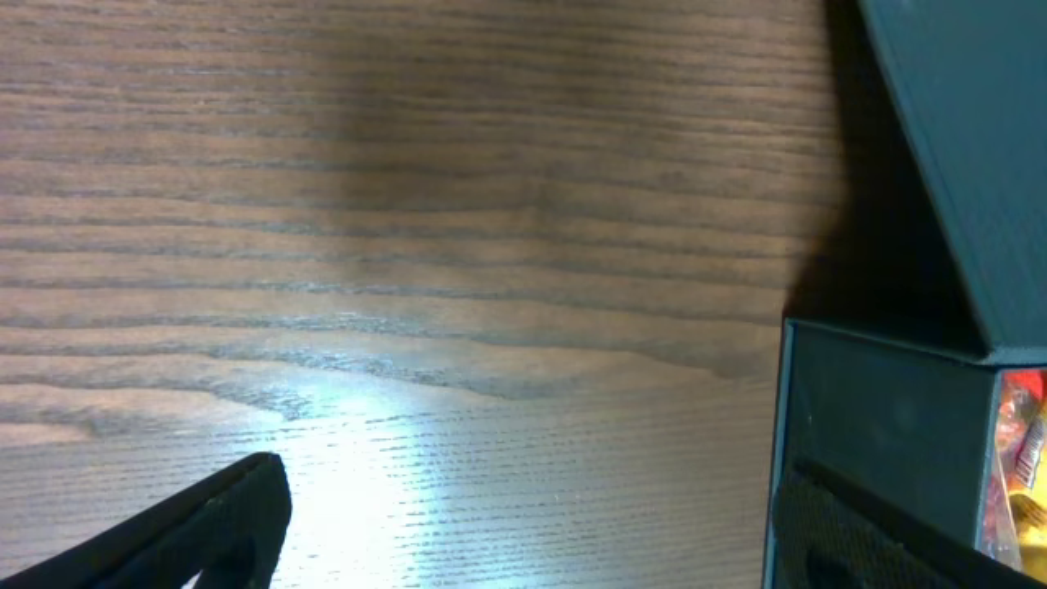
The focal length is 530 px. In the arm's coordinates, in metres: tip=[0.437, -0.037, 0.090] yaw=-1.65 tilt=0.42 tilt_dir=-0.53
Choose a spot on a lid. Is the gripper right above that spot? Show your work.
Lid: at (961, 48)
Where the gripper would land: (473, 365)
Offset right in the image: about 0.155 m
Offset up in the image: about 0.110 m
Image right, in the arm's axes = (cos(yaw), sin(yaw)) = (cos(-1.65), sin(-1.65)) = (-0.079, -0.997)
Image up, in the arm's axes = (-sin(yaw), cos(yaw)) = (0.997, -0.079)
Move = offset right * image right + offset up * image up = 0.155 * (-0.079, -0.997) + 0.110 * (0.997, -0.079) = (0.097, -0.163) m
Target = tip + move = (0.437, -0.037) + (0.097, -0.163) = (0.534, -0.200) m
Length of the move = sqrt(0.097^2 + (-0.163)^2) = 0.190 m
Lined up (within 0.02 m)? 0.190 >= 0.02, so no
